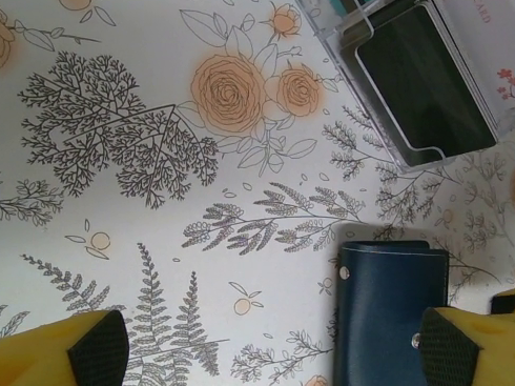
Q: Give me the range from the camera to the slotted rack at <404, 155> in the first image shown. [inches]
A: 9.8 inches
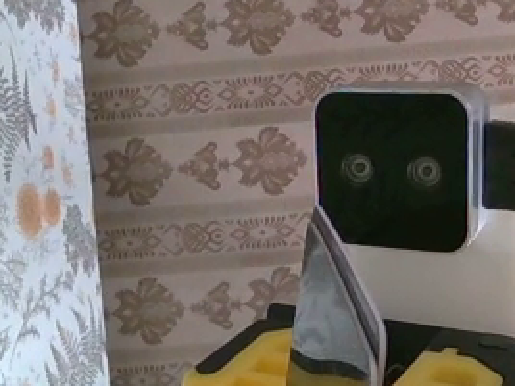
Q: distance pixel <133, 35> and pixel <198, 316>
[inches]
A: 11.4 inches
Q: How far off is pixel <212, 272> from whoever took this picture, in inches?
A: 30.0 inches
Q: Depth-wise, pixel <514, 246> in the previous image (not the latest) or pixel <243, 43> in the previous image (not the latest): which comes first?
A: pixel <243, 43> in the previous image (not the latest)
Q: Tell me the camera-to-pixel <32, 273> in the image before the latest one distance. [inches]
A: 6.3 inches
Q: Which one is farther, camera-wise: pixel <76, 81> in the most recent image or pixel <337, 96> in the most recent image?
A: pixel <76, 81> in the most recent image
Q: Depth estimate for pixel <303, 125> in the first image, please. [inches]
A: 8.7 inches
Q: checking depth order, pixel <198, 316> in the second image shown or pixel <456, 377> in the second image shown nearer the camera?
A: pixel <456, 377> in the second image shown
